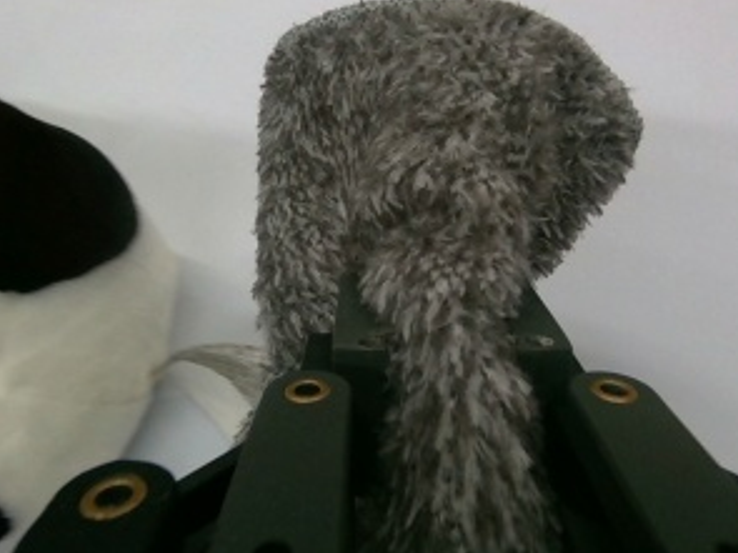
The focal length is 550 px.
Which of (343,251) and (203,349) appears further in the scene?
(203,349)

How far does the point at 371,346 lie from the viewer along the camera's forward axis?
8.0 cm

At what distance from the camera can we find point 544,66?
98mm

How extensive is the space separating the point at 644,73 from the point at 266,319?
210mm

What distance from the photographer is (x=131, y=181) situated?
281 mm

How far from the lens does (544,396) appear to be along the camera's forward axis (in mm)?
77

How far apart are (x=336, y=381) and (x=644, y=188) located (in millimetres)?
188

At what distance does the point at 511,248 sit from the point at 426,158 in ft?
0.07

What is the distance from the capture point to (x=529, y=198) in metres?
0.10

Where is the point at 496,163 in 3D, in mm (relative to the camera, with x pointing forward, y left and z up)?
(92, -22, 19)

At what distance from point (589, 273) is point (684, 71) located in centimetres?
10.5

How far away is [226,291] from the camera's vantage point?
242 millimetres

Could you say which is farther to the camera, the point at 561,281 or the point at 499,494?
the point at 561,281

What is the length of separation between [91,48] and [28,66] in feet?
0.15

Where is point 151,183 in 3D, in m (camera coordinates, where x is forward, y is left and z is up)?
(0.277, 0.110, 0.047)

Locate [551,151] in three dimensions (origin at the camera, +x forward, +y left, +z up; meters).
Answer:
(0.101, -0.034, 0.024)

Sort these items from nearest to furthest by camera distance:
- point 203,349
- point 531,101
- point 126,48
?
point 531,101 < point 203,349 < point 126,48

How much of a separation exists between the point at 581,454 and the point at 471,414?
0.046 feet

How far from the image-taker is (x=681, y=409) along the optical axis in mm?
181

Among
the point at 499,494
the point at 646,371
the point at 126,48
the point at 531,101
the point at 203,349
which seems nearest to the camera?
the point at 499,494

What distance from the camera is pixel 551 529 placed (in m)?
0.07

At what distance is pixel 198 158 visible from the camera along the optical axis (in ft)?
0.90

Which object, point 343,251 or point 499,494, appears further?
point 343,251
